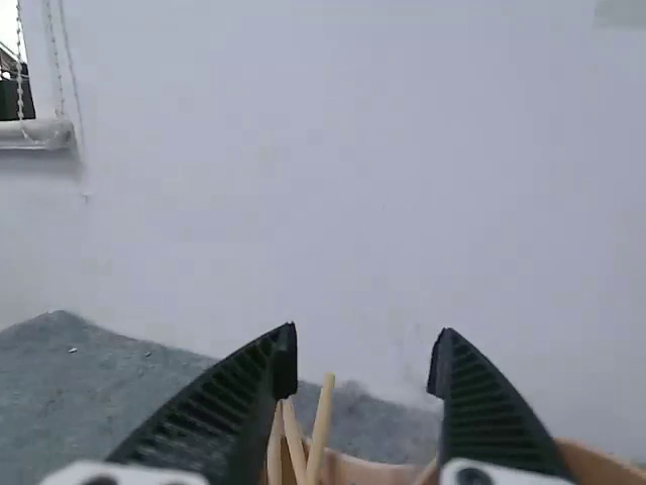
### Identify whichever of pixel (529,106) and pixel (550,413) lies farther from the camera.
Pixel (550,413).

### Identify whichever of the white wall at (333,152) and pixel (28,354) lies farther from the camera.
Pixel (28,354).

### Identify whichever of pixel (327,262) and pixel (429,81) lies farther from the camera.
Pixel (327,262).

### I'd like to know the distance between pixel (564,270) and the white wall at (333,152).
20.0 centimeters.

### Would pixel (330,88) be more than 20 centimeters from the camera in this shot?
Yep.

